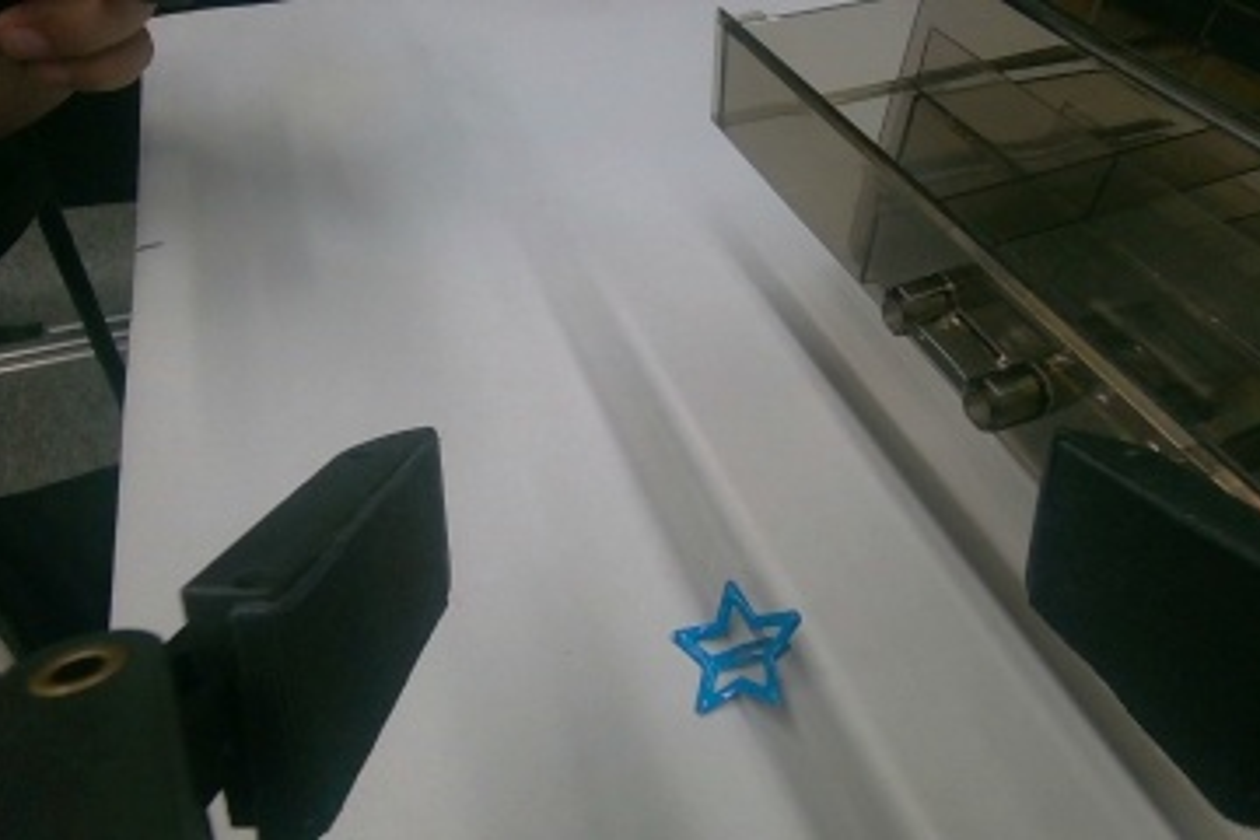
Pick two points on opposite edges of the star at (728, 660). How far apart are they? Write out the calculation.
True size ≈ 2.6 cm
Opposite edges: (719, 706), (743, 596)
Size in pixels = √((743 - 719)² + (706 - 596)²) = 113 px
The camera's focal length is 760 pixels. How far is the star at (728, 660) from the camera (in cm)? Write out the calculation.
Distance = focal length × true size / size in pixels = 760 × 2.6 / 113 = 17.5 cm
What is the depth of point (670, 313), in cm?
26.4
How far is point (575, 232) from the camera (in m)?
0.29
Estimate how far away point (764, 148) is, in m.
0.19
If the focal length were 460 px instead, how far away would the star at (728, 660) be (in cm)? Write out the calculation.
Distance = focal length × true size / size in pixels = 460 × 2.6 / 113 = 10.6 cm
